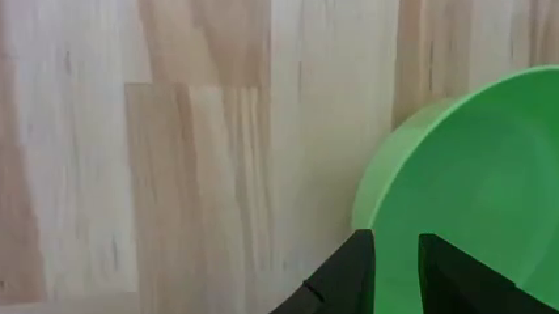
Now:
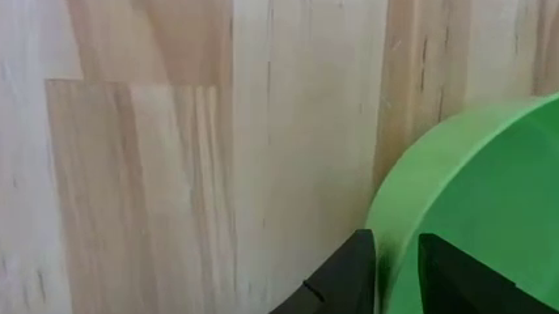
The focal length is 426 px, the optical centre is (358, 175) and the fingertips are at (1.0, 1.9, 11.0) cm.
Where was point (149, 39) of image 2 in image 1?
[205, 49]
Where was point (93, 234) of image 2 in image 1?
[157, 214]
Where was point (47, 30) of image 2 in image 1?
[127, 43]
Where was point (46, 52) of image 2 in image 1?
[125, 61]
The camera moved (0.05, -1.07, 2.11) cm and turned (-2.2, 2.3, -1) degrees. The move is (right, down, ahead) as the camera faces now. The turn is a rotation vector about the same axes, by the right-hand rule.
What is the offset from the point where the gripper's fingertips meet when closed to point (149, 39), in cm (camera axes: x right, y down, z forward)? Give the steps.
Same point in image 1: (205, 49)
Lens distortion: small
Corrected for the turn = (205, 49) rotated by (2.2, -2.3, 1) degrees = (186, 26)
Shift in x = 186 - 149 = 37 px
Pixels from centre = 186 - 358 = -172 px
Depth = (focal length × move right - pixels from centre × move ahead) / shift = (426 × 0.05 - (-172) × 2.11) / 37 = (21.3 - (-362.92)) / 37 = 384.22 / 37 = 10.4 cm
Right of the camera = (x - centre x) × depth / focal length = (149 - 358) × 10.4 / 426 = -5.1 cm
Down from the camera = (y - centre y) × depth / focal length = (39 - 175) × 10.4 / 426 = -3.3 cm
From the fingertips = (right, down, depth) - fingertips = (-5.1, -3.3, 10.4) - (1.0, 1.9, 11.0) = (-6.1, -5.2, -0.6) cm
Between the fingers? no
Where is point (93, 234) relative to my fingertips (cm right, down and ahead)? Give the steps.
Same point in image 1: (157, 214)
Lens distortion: small
Corrected for the turn = (157, 214) rotated by (2.2, -2.3, 1) degrees = (136, 194)
Shift in x = 136 - 93 = 43 px
Pixels from centre = 136 - 358 = -222 px
Depth = (focal length × move right - pixels from centre × move ahead) / shift = (426 × 0.05 - (-222) × 2.11) / 43 = (21.3 - (-468.42)) / 43 = 489.72 / 43 = 11.4 cm
Right of the camera = (x - centre x) × depth / focal length = (93 - 358) × 11.4 / 426 = -7.1 cm
Down from the camera = (y - centre y) × depth / focal length = (234 - 175) × 11.4 / 426 = 1.6 cm
From the fingertips = (right, down, depth) - fingertips = (-7.1, 1.6, 11.4) - (1.0, 1.9, 11.0) = (-8.1, -0.3, 0.4) cm
Between the fingers? no
